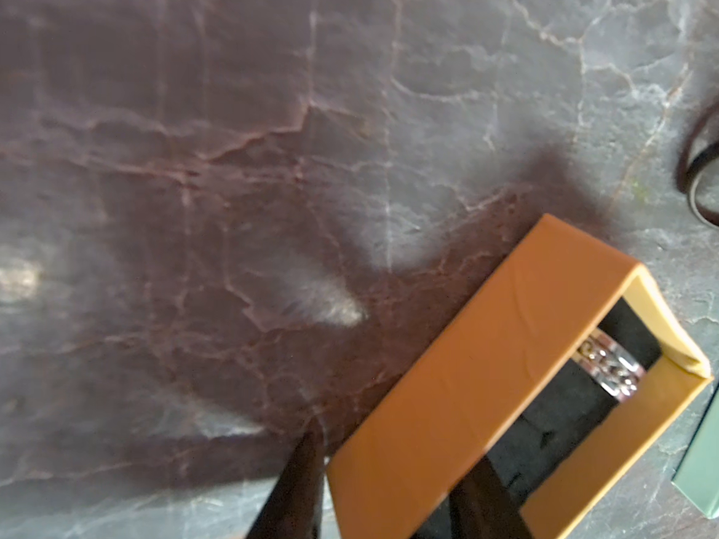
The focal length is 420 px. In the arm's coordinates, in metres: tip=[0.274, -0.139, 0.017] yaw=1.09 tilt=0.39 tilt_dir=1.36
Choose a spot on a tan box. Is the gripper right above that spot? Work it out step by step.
Tan box: pixel (478, 379)
Spot straight below the gripper: (386, 448)
Offset right in the image ≈ 0.015 m
Offset up in the image ≈ 0.023 m
Image right, in the arm's axes = (cos(yaw), sin(yaw)) = (cos(1.09), sin(1.09)) = (0.462, 0.887)
Image up, in the arm's axes = (-sin(yaw), cos(yaw)) = (-0.887, 0.462)
Move = offset right × image right + offset up × image up = 0.015 × (0.462, 0.887) + 0.023 × (-0.887, 0.462) = (-0.013, 0.024) m
Goal = tip + move = (0.274, -0.139) + (-0.013, 0.024) = (0.261, -0.115) m
Length of the move = √((-0.013)² + 0.024²) = 0.027 m
Lined up (within 0.02 m)? 0.027 ≥ 0.02, so no
